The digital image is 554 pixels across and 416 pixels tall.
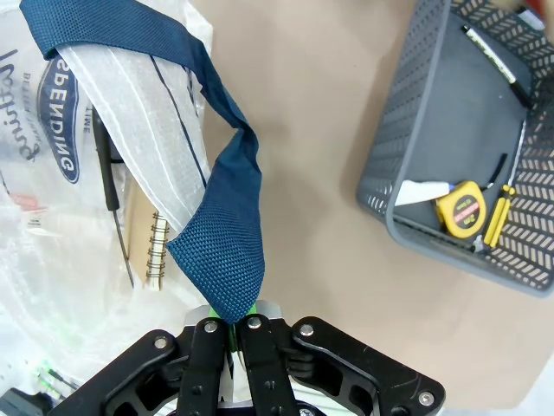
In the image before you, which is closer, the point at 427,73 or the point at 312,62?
the point at 427,73

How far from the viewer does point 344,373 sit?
89mm

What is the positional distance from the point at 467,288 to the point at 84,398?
0.40 meters

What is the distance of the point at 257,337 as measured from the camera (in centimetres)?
9.7

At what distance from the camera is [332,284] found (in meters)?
0.35

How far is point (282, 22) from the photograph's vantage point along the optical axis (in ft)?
1.04

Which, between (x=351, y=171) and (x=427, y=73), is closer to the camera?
(x=427, y=73)

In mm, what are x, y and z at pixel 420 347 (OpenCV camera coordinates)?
(185, 174, 355)

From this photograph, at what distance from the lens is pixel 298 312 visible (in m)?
0.36

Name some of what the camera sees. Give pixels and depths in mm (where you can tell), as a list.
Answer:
- basket (389, 173)
- dark pen (108, 173)
- spiral notebook (151, 251)
- navy handle (227, 217)
- yellow tape measure (460, 211): 309 mm
- black pen (493, 54): 290 mm

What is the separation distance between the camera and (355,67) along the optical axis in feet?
1.04

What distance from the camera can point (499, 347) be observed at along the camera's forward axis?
1.134 feet

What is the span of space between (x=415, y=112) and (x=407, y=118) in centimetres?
2.0

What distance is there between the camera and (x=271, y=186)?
0.34m

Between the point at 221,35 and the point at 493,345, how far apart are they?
0.54 meters

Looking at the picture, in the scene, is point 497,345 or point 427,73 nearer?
point 427,73

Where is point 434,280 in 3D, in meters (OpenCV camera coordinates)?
(0.189, 0.080, 0.342)

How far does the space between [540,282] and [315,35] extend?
1.185ft
